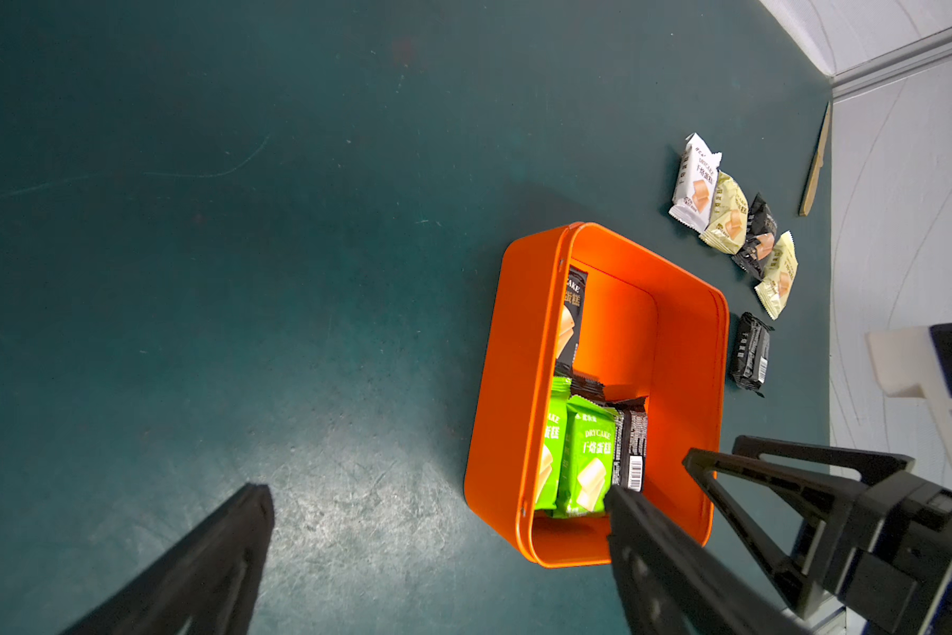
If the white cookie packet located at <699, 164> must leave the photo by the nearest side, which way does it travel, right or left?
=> right
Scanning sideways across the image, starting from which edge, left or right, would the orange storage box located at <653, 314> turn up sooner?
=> right
